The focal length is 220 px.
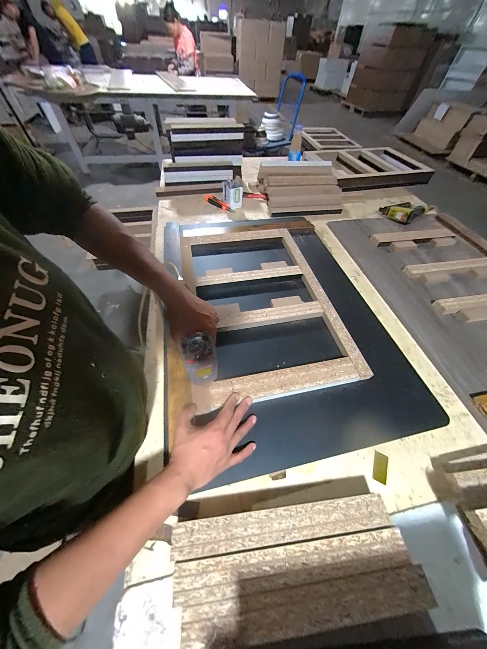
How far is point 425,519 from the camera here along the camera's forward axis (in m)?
0.347

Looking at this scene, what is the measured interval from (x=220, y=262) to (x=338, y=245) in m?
0.452

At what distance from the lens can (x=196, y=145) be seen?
960 millimetres

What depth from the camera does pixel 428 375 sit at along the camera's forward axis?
503 millimetres

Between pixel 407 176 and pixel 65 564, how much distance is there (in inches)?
69.06

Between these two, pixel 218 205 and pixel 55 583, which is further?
pixel 218 205

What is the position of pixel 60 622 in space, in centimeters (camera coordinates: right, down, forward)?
(-16.2, 26.3, 19.0)

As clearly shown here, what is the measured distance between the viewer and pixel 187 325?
13.65 inches

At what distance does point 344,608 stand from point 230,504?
0.577 ft

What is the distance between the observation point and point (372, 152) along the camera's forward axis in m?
1.322

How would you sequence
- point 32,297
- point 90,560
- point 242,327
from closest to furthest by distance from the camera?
point 32,297 < point 90,560 < point 242,327

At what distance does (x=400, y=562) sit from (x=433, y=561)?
0.278 feet

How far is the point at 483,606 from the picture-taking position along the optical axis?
29.6 centimetres

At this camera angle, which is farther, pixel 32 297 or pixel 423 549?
pixel 423 549

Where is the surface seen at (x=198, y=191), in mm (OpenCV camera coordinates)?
(-205, -608, 982)

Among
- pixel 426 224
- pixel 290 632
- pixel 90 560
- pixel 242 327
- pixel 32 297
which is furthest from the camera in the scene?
pixel 426 224

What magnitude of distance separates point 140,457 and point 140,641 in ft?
0.662

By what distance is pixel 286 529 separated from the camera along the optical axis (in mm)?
302

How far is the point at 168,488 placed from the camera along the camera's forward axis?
0.288 meters

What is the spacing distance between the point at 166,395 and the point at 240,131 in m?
1.165

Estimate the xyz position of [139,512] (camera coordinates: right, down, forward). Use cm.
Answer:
(-12.6, 22.8, 26.2)

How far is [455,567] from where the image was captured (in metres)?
0.316

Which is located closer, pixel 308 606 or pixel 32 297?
pixel 32 297
